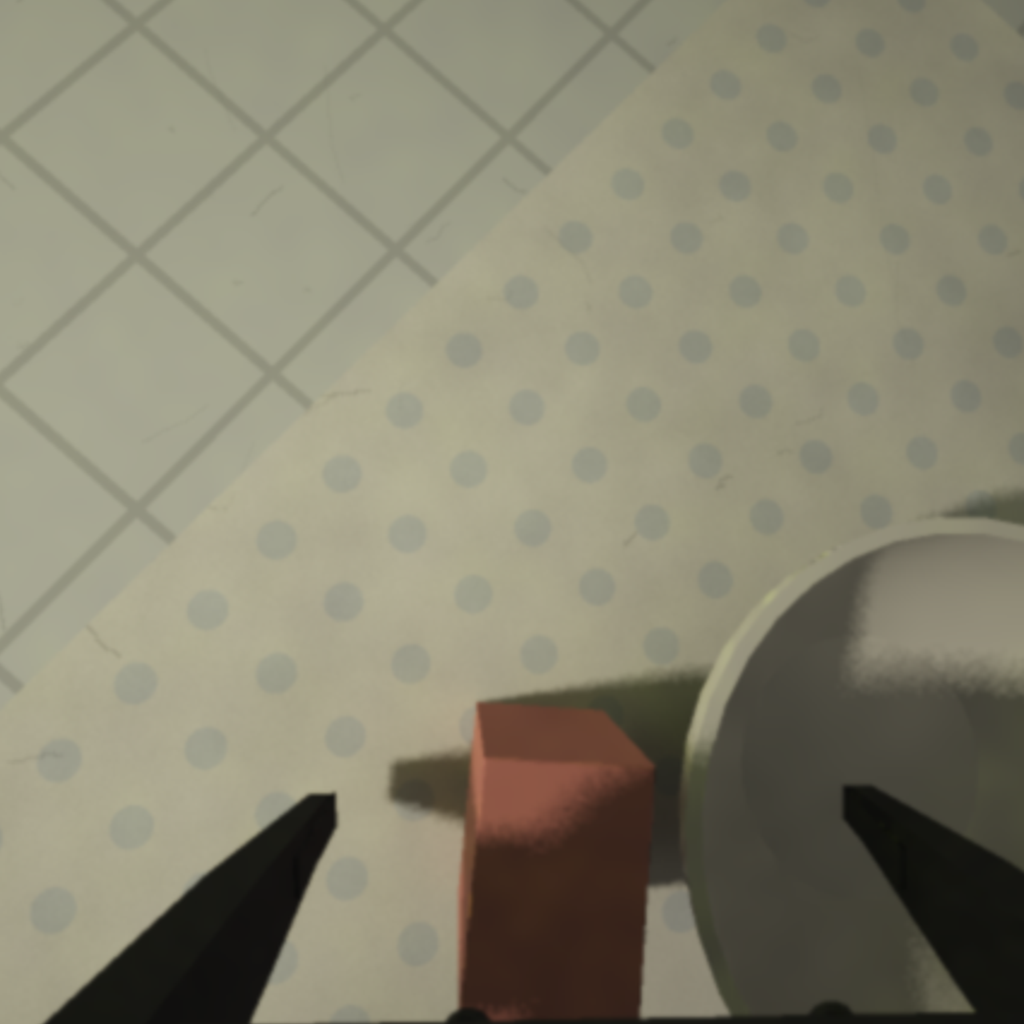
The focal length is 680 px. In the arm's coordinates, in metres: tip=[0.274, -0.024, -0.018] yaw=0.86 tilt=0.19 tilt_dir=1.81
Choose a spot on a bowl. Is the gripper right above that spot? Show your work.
Bowl: at (972, 734)
Spot straight below the gripper: (574, 774)
Error right in the picture ≈ 0.095 m
Error up in the picture ≈ 0.006 m
Picture right, in the arm's axes = (cos(yaw), sin(yaw)) = (cos(0.86), sin(0.86)) = (0.652, 0.758)
Picture up, in the arm's axes = (-sin(yaw), cos(yaw)) = (-0.758, 0.652)
Move = error right · picture right + error up · picture up = 0.095 · (0.652, 0.758) + 0.006 · (-0.758, 0.652) = (0.057, 0.076) m
Target = tip + move = (0.274, -0.024) + (0.057, 0.076) = (0.331, 0.052) m
Length of the move = √(0.057² + 0.076²) = 0.095 m
Lined up (within 0.02 m)? 0.095 ≥ 0.02, so no
